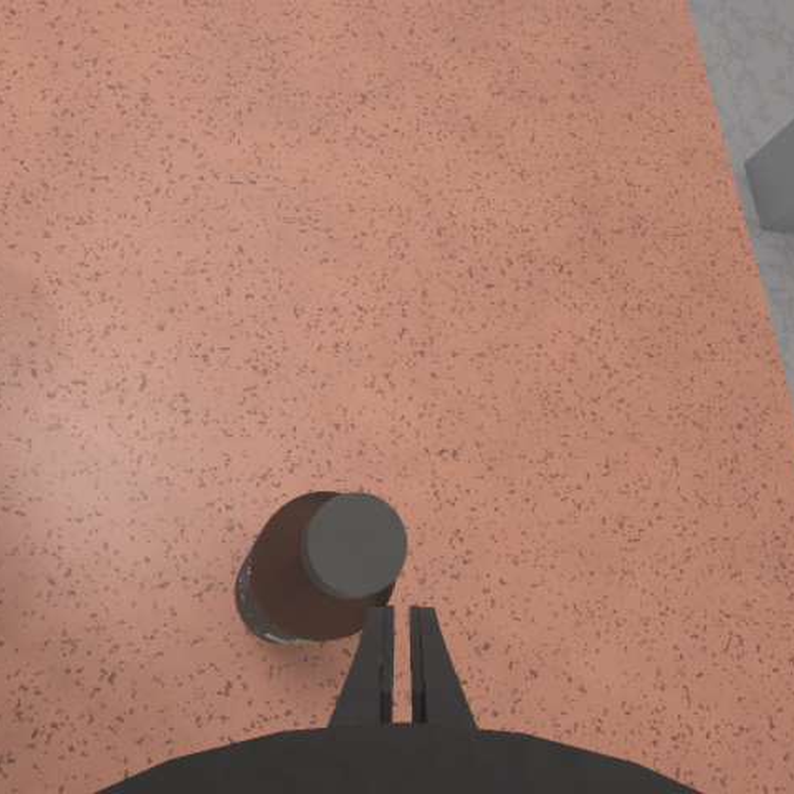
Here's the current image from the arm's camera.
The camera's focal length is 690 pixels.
Could you tell me how far to the left or right the bottle at (334, 559) is from the fingers? A rough figure will do.
0.02 meters to the left
How far left or right should I steer the arm to line up with the surface at (771, 736)? A rough figure will do.
0.21 meters to the right
Ignoring left-right and up-down, how far ahead of the fingers along the tool axis is the bottle at (334, 559)? A rough figure will do.
~0.05 meters
The gripper needs to line up with the surface at (70, 250); what side-to-side move does that take? A rough figure will do.
0.19 meters to the left
